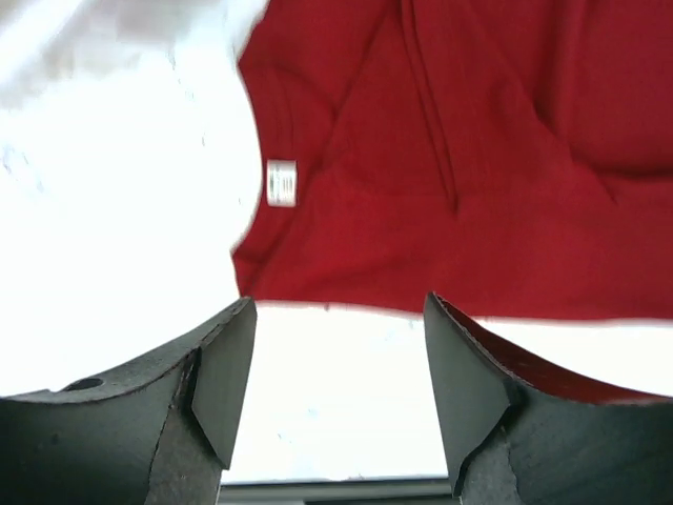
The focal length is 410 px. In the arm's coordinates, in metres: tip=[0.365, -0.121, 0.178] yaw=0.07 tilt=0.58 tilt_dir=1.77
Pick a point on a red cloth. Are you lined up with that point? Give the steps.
Red cloth: pixel (480, 144)
Going straight down, the gripper lands at: (359, 211)
Gap right in the image ~ 0.084 m
Gap up in the image ~ 0.049 m
Image right, in the arm's axes = (cos(yaw), sin(yaw)) = (cos(0.07), sin(0.07)) = (0.998, 0.070)
Image up, in the arm's axes = (-sin(yaw), cos(yaw)) = (-0.070, 0.998)
Move = gap right * image right + gap up * image up = 0.084 * (0.998, 0.070) + 0.049 * (-0.070, 0.998) = (0.080, 0.055) m
Target = tip + move = (0.365, -0.121) + (0.080, 0.055) = (0.445, -0.066) m
Distance to move = sqrt(0.080**2 + 0.055**2) = 0.097 m
Lined up (within 0.02 m)? 0.097 >= 0.02, so no
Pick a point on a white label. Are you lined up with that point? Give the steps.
White label: pixel (281, 173)
Going straight down, the gripper lands at: (359, 211)
Gap right in the image ~ -0.057 m
Gap up in the image ~ 0.029 m
Image right, in the arm's axes = (cos(yaw), sin(yaw)) = (cos(0.07), sin(0.07)) = (0.998, 0.070)
Image up, in the arm's axes = (-sin(yaw), cos(yaw)) = (-0.070, 0.998)
Move = gap right * image right + gap up * image up = -0.057 * (0.998, 0.070) + 0.029 * (-0.070, 0.998) = (-0.059, 0.025) m
Target = tip + move = (0.365, -0.121) + (-0.059, 0.025) = (0.306, -0.096) m
Distance to move = sqrt((-0.059)**2 + 0.025**2) = 0.064 m
Lined up (within 0.02 m)? 0.064 >= 0.02, so no
